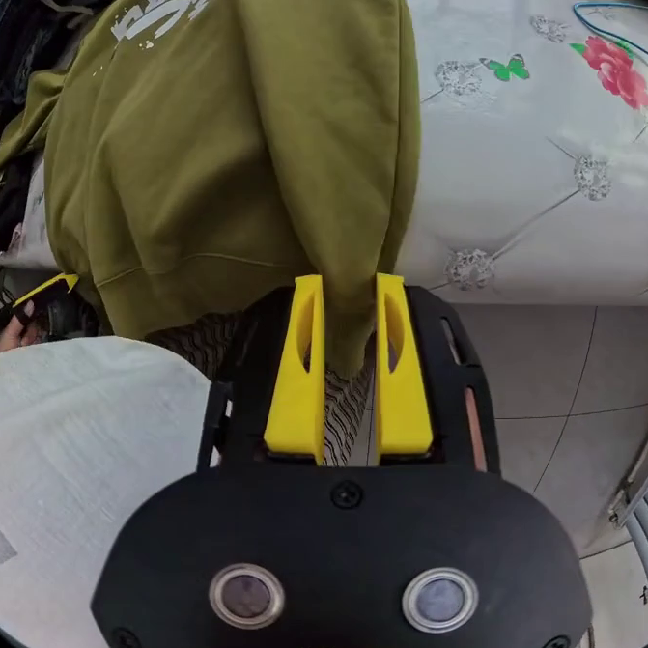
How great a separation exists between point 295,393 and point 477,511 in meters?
0.05

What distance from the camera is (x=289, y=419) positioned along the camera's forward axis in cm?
6.9

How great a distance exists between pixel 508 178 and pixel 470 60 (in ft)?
0.32

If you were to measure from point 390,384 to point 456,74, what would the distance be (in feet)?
0.67

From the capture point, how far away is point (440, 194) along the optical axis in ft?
0.48

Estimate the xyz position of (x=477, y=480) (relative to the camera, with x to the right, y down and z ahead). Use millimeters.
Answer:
(32, 35, 48)

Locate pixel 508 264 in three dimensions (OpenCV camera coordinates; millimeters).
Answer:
(122, -36, 151)

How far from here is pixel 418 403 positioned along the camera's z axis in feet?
0.23

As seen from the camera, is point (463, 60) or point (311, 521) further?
point (463, 60)

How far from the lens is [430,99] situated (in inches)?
5.12

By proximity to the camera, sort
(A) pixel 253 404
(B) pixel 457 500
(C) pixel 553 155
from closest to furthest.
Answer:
(B) pixel 457 500 < (A) pixel 253 404 < (C) pixel 553 155

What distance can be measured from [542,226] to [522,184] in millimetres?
30

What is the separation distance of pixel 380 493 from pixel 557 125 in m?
0.23

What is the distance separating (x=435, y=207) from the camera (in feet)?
0.49

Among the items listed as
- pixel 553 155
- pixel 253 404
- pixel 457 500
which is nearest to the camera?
pixel 457 500

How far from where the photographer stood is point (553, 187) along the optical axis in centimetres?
12.0

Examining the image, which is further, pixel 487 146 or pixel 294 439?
pixel 487 146

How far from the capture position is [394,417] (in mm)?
67

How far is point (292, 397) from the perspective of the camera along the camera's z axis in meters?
0.07

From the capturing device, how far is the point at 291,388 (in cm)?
7.5

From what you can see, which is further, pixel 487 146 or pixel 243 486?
pixel 487 146

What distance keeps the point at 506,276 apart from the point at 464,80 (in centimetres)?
14.1

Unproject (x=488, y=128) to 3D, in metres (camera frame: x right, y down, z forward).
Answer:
(0.106, -0.122, 0.124)
